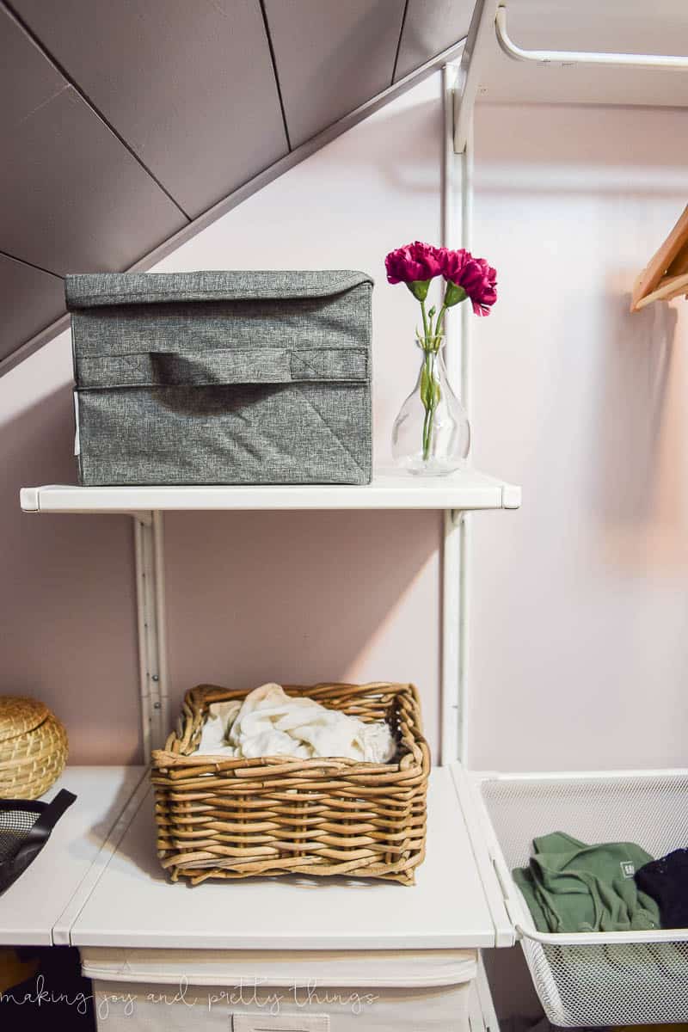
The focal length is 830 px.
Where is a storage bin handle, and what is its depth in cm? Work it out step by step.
Pixel: (223, 367)
Opposite edges: (76, 371), (367, 363)
Apparent span = √((367 − 76)² + (371 − 363)²) = 291 px
Real span ≈ 35.1 cm
Distance = focal length × real span ÷ apparent span = 830 × 35.1 ÷ 291 = 100.1 cm
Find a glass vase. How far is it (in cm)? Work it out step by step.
Pixel: (431, 422)
Opposite edges: (429, 476), (435, 340)
Apparent span = √((435 − 429)² + (476 − 340)²) = 136 px
Real span ≈ 18.6 cm
Distance = focal length × real span ÷ apparent span = 830 × 18.6 ÷ 136 = 113.5 cm
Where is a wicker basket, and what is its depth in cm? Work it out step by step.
Pixel: (294, 798)
Opposite edges: (156, 812), (426, 785)
Apparent span = √((426 − 156)² + (812 − 785)²) = 271 px
Real span ≈ 33.2 cm
Distance = focal length × real span ÷ apparent span = 830 × 33.2 ÷ 271 = 101.7 cm
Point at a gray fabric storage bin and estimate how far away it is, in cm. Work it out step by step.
Pixel: (222, 377)
Opposite edges: (76, 372), (368, 381)
Apparent span = √((368 − 76)² + (381 − 372)²) = 292 px
Real span ≈ 35.5 cm
Distance = focal length × real span ÷ apparent span = 830 × 35.5 ÷ 292 = 100.9 cm
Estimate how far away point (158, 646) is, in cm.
135.5
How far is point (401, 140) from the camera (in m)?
1.298
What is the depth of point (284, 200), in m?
1.297
